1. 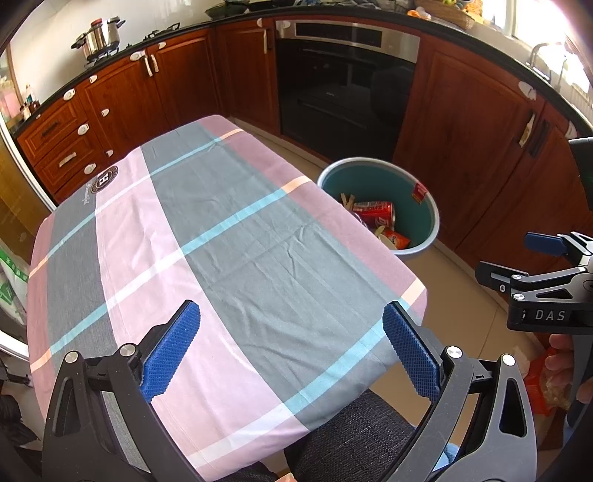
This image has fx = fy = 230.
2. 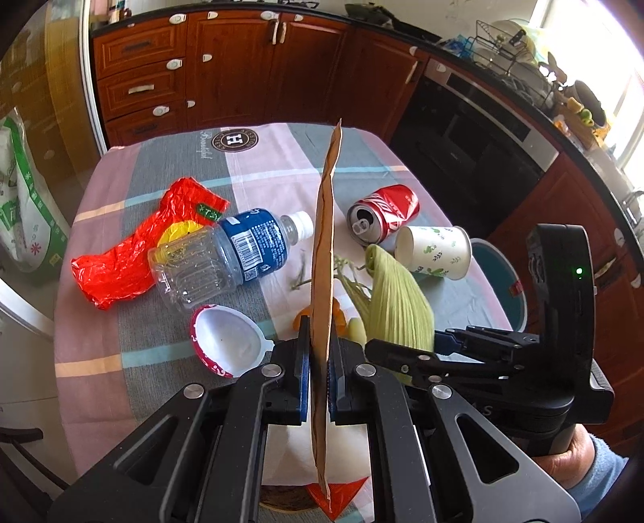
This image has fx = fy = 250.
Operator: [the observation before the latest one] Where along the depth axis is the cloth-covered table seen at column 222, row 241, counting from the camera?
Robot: That's 26.3 cm.
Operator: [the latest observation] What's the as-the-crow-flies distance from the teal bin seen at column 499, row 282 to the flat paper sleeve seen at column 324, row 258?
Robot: 59.2 cm
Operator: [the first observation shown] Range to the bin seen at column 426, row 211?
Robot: It's roughly 38.1 cm from the lens.
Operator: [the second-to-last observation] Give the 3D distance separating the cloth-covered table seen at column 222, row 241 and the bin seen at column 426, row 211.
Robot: Around 36.8 cm.
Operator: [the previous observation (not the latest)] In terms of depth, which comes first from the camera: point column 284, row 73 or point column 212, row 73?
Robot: That's point column 284, row 73.
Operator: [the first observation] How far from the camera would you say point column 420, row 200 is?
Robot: The camera is 39.7 cm from point column 420, row 200.
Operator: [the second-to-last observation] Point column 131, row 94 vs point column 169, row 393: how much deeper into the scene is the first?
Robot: Just about 61.0 cm.
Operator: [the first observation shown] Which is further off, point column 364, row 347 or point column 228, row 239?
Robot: Point column 228, row 239 is further away.
